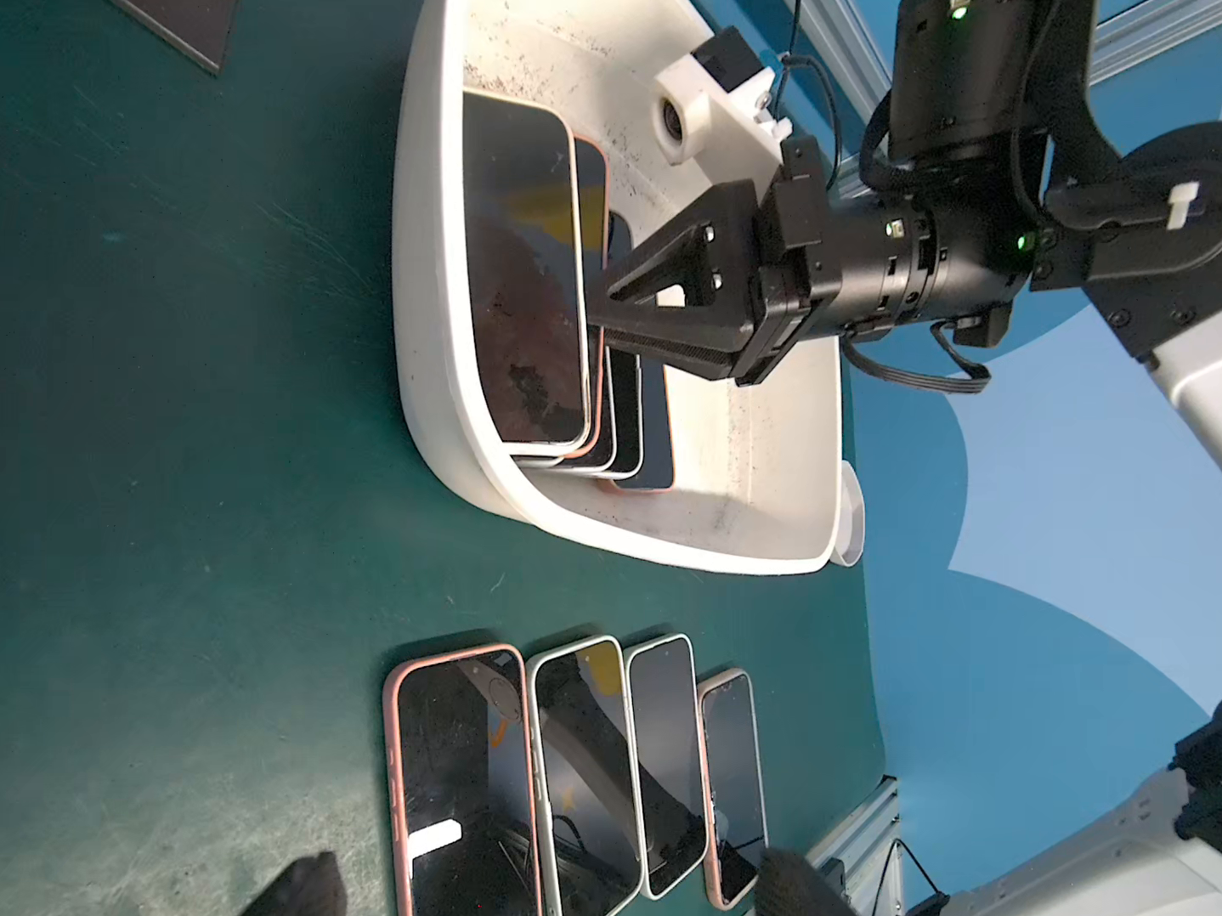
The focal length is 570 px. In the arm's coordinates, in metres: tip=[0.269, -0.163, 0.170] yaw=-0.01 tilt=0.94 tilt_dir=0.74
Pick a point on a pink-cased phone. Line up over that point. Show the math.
Pink-cased phone: at (447, 658)
Where the gripper would land: (246, 724)
Error right in the picture ≈ 0.080 m
Error up in the picture ≈ 0.017 m
Picture right, in the arm's axes = (cos(yaw), sin(yaw)) = (cos(-0.01), sin(-0.01)) = (1.000, -0.010)
Picture up, in the arm's axes = (-sin(yaw), cos(yaw)) = (0.010, 1.000)
Move = error right * picture right + error up * picture up = 0.080 * (1.000, -0.010) + 0.017 * (0.010, 1.000) = (0.080, 0.016) m
Target = tip + move = (0.269, -0.163) + (0.080, 0.016) = (0.349, -0.147) m
Length of the move = sqrt(0.080^2 + 0.016^2) = 0.082 m
Lined up to begin with (within 0.02 m)? 0.082 >= 0.02, so no
